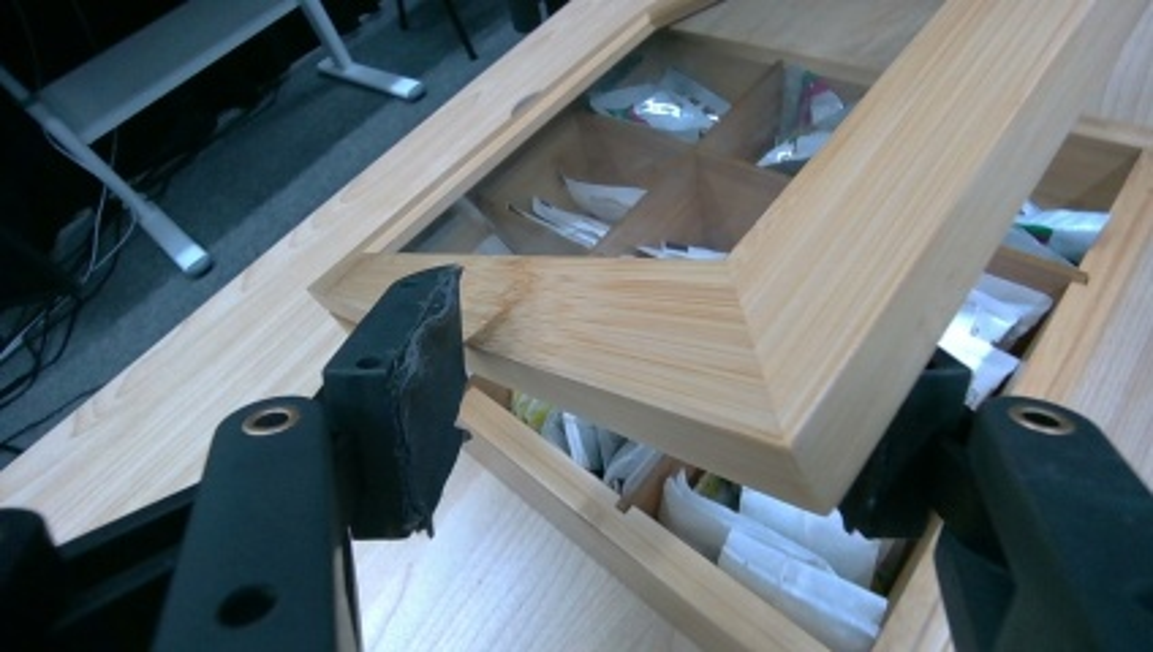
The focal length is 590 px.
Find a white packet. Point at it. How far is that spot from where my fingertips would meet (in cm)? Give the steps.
Where the fingertips would meet: pixel (630, 360), depth: about 11.2 cm
White packet: pixel (833, 609), depth: about 14.3 cm
Forward = object depth - fingertip depth = 14.3 - 11.2 = 3.1 cm
Right of the fingertips: about 5.3 cm
Down from the fingertips: about 6.3 cm
Straight-line distance = sqrt(forward^2 + right^2 + down^2) = sqrt(3.1^2 + 5.3^2 + 6.3^2) = 8.8 cm
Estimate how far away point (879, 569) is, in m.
0.171
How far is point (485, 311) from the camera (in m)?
0.142
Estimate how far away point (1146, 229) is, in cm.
18.5
